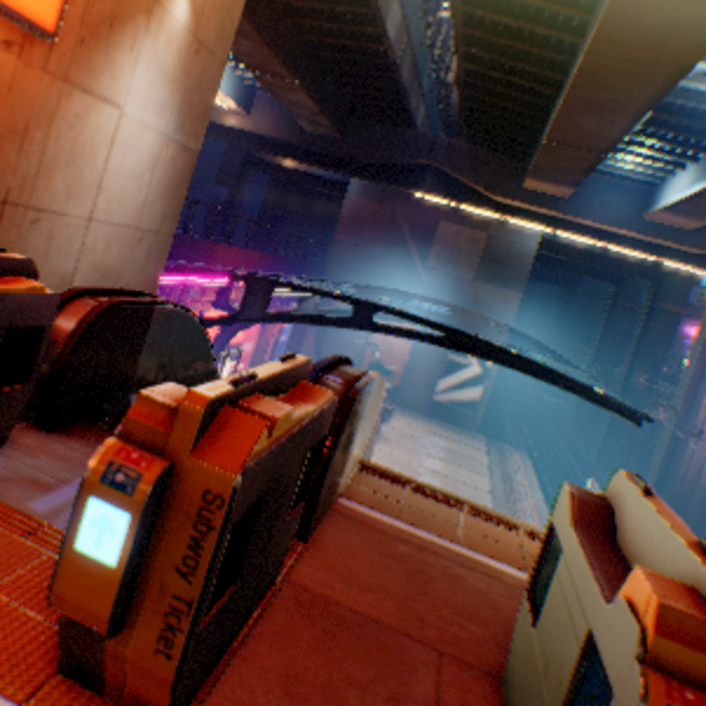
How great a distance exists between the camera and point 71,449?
5.01m

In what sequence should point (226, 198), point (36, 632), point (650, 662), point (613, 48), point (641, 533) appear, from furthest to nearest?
point (226, 198) → point (613, 48) → point (641, 533) → point (36, 632) → point (650, 662)

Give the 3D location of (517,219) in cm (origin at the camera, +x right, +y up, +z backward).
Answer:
(796, 699, -3955)

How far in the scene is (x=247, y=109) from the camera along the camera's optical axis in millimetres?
38914

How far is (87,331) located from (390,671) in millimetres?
2976

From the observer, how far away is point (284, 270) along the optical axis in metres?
39.2

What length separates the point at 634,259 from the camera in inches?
2005

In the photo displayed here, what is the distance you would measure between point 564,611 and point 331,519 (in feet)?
8.10

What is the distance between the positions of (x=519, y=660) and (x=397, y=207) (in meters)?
46.4

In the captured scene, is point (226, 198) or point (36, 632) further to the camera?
point (226, 198)

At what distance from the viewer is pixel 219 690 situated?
3192mm

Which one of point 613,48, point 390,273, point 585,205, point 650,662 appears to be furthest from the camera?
point 390,273

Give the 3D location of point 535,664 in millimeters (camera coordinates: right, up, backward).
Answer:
(739, -1314, -3605)

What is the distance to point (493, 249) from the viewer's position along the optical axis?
1907 inches

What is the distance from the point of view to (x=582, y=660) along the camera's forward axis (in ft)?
9.88

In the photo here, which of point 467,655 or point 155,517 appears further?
point 467,655

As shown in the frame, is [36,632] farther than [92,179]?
No

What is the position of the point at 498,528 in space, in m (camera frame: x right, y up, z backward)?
(1.16, -1.45, -6.95)

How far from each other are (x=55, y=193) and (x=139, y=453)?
22.6 feet

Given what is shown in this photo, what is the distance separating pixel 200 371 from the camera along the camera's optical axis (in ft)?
26.9

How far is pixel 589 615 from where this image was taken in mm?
3022

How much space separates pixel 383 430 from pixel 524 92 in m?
19.6

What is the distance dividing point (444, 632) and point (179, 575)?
2.35 metres
